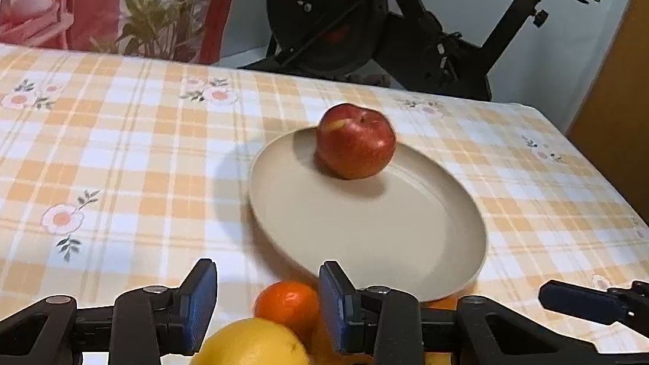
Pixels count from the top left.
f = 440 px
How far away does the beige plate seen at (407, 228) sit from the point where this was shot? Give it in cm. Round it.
35 centimeters
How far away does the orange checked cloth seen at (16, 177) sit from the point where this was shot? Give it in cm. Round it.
31 centimeters
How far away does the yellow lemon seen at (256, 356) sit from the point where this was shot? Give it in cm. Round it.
19 centimeters
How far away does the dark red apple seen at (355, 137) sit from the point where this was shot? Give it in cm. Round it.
35 centimeters
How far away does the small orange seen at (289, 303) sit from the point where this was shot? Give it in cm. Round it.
23 centimeters
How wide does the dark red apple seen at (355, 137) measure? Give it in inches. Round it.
3 inches
